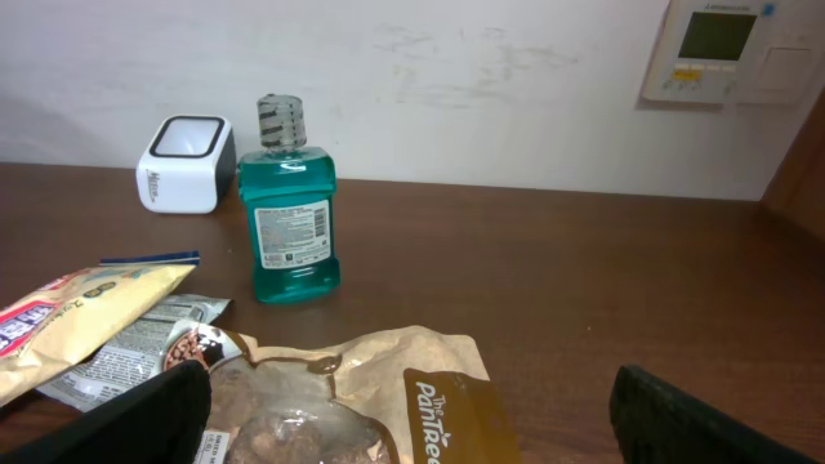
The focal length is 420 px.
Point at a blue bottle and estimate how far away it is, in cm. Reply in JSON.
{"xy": [288, 184], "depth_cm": 31.9}
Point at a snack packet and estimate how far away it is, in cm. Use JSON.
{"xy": [70, 316], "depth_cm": 26.9}
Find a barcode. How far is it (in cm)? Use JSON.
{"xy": [319, 212], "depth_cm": 34.3}
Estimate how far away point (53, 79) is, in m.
0.56
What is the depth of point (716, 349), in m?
0.35
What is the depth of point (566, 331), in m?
0.36
